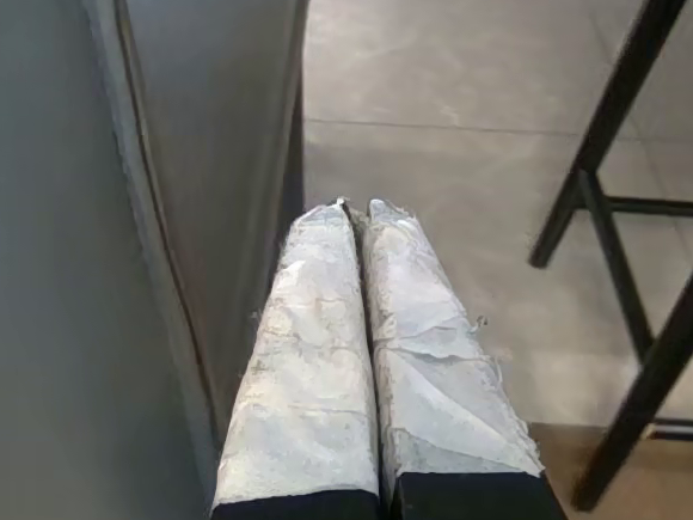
Please tell me the depth of the point at column 664, row 188 as seen from the camera. Roughly is fine. Don't use digits.
Answer: one hundred thirty centimetres
For this image, determine the depth of the point at column 11, row 413. Roughly is fine. Don't use digits.
Answer: fourteen centimetres
Between the point at column 673, row 362 and the point at column 332, row 483, what's closest to the camera?
Answer: the point at column 332, row 483
Could you estimate how far the point at column 454, row 208 is from the camera? Roughly is fine. Don't use digits.
Answer: one hundred twenty-three centimetres
In terms of distance to the camera, which is greater: the point at column 594, row 355 or the point at column 133, row 205?
Answer: the point at column 594, row 355
Now find how far the point at column 594, row 355 is from the point at column 454, row 208. Roughly is fine. Don't use digits.
Answer: thirty-three centimetres
Give me the direct distance from the point at column 332, row 483 to the point at column 664, row 188. Roughly is fine. Don't use digits.
Answer: one hundred thirty-three centimetres
need distance the point at column 673, row 362 to the point at column 11, row 413
Roughly is fine. Don't use digits.
Answer: sixty-nine centimetres
